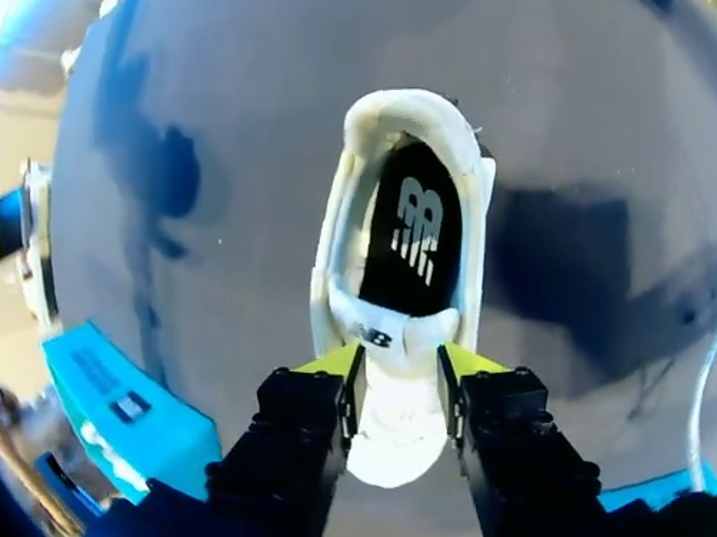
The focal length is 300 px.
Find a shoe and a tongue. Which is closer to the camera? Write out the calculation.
Shoe: pixel (400, 250), depth: about 18.1 cm
Tongue: pixel (400, 342), depth: about 11.0 cm
Depths: 11.0 < 18.1
Answer: tongue
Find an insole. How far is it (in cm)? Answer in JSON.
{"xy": [416, 222], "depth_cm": 17.6}
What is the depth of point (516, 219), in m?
0.21
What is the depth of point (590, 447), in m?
0.21
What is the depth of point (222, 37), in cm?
22.9
